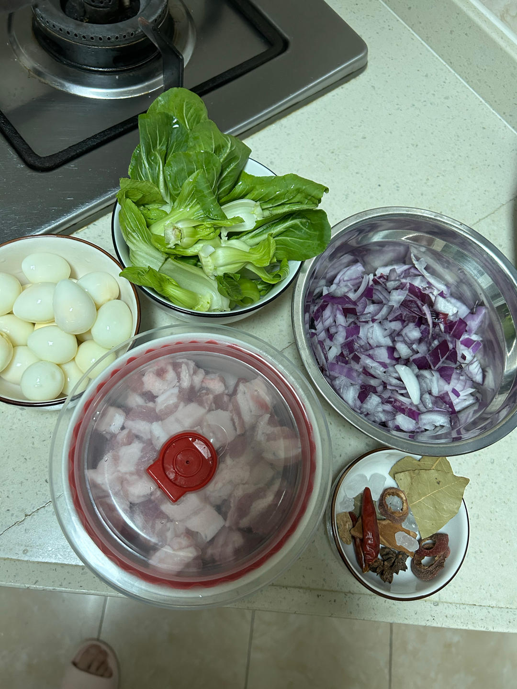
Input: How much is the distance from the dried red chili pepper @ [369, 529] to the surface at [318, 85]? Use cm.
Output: Estimated: 47.3 cm.
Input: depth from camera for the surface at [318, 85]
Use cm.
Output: Its depth is about 82.8 cm.
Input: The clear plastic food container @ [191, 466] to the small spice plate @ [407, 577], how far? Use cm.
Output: ~24.9 cm
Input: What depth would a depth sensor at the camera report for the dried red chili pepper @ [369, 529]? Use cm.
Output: 69.2 cm, roughly.
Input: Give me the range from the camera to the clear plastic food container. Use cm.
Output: 60.2 cm or so.
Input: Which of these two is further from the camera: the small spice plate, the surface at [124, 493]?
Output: The small spice plate is further.
